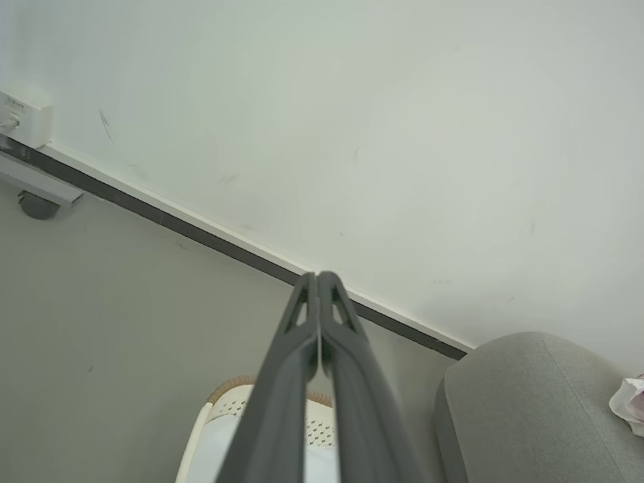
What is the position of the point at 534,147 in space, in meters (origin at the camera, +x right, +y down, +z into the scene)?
(0.412, -0.182, 0.641)

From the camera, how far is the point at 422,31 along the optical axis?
1.800 feet

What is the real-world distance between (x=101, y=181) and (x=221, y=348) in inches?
17.73

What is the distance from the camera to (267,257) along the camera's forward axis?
31.20 inches

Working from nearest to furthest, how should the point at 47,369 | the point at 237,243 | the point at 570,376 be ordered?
the point at 47,369, the point at 570,376, the point at 237,243

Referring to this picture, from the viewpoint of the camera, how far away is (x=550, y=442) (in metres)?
0.463

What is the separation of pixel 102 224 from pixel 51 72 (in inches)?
11.77

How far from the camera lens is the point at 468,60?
0.568 meters

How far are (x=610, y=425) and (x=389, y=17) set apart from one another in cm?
70.9

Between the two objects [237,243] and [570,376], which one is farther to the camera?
[237,243]

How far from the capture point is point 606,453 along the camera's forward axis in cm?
42.1

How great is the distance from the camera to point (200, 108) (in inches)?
24.42

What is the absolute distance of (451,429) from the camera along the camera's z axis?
62.5 centimetres

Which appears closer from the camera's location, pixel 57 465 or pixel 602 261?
pixel 57 465

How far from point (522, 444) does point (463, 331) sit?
44.1 cm

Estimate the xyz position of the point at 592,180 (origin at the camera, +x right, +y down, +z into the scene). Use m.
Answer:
(0.551, -0.126, 0.669)

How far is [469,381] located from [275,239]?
511mm

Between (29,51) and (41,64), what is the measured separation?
2.6 cm

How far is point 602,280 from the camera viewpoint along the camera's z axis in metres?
0.802

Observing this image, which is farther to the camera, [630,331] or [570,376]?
[630,331]

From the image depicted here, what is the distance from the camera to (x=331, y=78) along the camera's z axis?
59.0cm

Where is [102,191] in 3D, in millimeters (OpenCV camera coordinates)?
(-486, -112, 705)

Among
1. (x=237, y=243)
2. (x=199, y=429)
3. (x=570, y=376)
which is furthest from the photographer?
(x=237, y=243)
